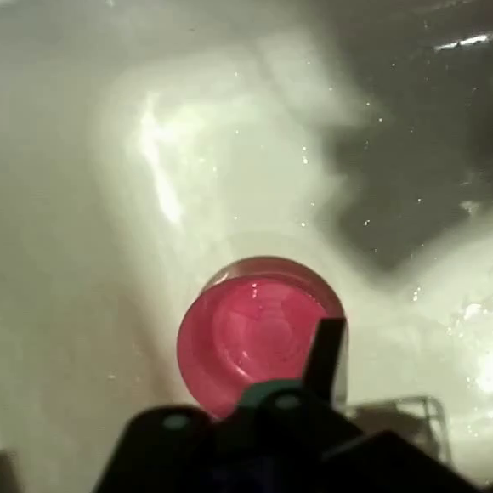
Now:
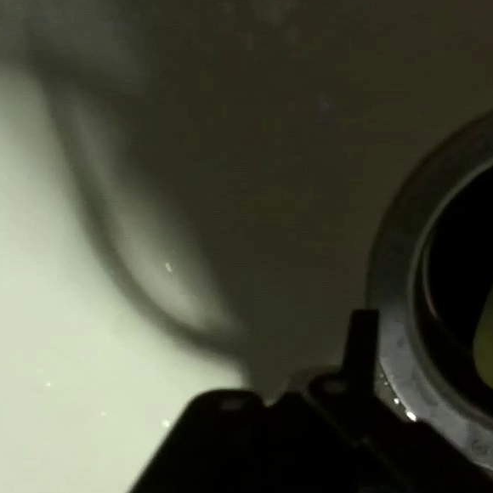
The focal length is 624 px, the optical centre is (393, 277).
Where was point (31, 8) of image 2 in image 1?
[417, 75]
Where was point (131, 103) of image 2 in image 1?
[444, 114]
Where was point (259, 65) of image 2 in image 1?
out of view
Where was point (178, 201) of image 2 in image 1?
[451, 154]
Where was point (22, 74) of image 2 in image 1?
[406, 97]
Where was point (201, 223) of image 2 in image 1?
[458, 164]
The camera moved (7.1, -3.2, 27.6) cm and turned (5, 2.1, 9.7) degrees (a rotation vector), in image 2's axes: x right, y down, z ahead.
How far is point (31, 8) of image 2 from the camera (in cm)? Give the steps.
In image 1: (417, 75)
Lens distortion: small
With the camera's turn undone = (417, 75) rotated by (-5, -2.1, -9.7) degrees = (365, 134)
Disparity in x = 365 − 31 = 334 px
Pixels from centre = 365 − 393 = -28 px
Depth = (focal length × move right − pixels from centre × move ahead) ÷ disparity = (624 × 7.1 − (-28) × 27.6) ÷ 334 = (4430.4 − (-772.8)) ÷ 334 = 5203.2 ÷ 334 = 15.6 cm
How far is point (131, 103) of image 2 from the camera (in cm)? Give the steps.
In image 1: (444, 114)
Lens distortion: small
With the camera's turn undone = (444, 114) rotated by (-5, -2.1, -9.7) degrees = (397, 167)
Disparity in x = 397 − 131 = 266 px
Pixels from centre = 397 − 393 = 4 px
Depth = (focal length × move right − pixels from centre × move ahead) ÷ disparity = (624 × 7.1 − 4 × 27.6) ÷ 266 = (4430.4 − 110.4) ÷ 266 = 4320 ÷ 266 = 16.2 cm
